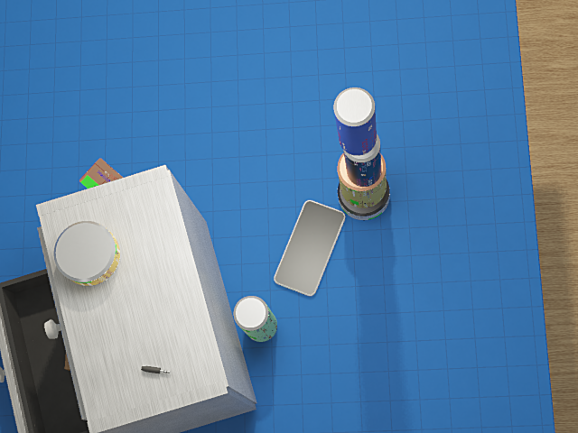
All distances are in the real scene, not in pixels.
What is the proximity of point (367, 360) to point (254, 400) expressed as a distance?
0.624ft

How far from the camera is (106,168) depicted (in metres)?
1.820

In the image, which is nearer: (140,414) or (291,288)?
(140,414)

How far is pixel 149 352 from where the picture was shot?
1.429 metres

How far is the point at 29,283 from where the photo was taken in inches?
68.09

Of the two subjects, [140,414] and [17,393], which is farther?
[17,393]

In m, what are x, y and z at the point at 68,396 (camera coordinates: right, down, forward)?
(-0.354, 0.289, 1.710)

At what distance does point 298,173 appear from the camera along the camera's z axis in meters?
1.786

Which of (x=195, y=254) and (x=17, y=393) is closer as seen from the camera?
(x=195, y=254)

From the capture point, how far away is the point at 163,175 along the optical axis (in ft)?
4.883

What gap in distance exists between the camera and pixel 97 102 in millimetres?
1853

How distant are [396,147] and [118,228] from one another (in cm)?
53.2

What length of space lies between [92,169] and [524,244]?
2.404 feet

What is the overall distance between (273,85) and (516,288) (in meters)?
0.532

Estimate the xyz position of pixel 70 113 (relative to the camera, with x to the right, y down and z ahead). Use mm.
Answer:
(-379, -180, 1853)

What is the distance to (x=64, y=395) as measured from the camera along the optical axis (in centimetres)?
171.1

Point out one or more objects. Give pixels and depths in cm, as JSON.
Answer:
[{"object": "phone", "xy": [310, 248], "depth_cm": 174.4}]

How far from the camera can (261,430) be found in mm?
1687
